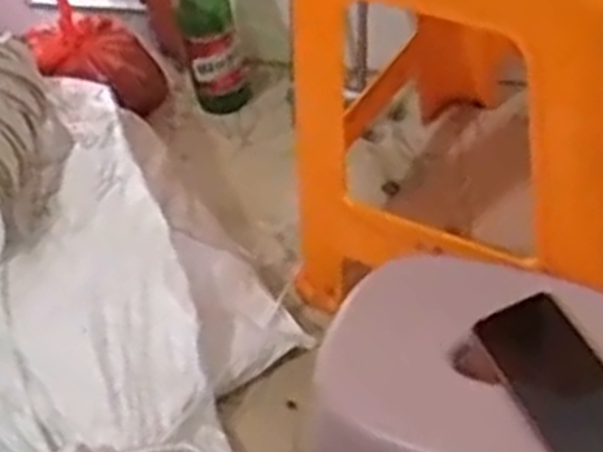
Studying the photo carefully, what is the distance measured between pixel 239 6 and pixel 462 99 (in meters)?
0.328

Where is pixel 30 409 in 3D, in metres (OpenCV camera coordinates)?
(-0.255, 0.172, 1.053)

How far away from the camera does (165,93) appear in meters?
1.445

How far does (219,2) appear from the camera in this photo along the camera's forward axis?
1.361 m

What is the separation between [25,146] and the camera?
1.209 metres

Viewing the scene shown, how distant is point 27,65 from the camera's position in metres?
1.233

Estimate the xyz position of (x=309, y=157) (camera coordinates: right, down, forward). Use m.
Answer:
(0.009, -0.071, 1.076)

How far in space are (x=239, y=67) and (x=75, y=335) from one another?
47.7cm

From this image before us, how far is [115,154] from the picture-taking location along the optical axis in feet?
3.963

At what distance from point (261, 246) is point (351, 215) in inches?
8.43

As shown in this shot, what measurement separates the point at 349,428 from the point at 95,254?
39.4 cm

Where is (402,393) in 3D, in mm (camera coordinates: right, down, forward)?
(81, 132, 849)

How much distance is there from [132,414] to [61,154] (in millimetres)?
368

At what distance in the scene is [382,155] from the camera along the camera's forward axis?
54.58 inches

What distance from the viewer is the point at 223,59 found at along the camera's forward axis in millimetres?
1392

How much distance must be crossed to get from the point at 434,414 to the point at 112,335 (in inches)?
14.58

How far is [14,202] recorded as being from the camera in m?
1.172

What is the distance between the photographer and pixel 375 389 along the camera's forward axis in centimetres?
85.3
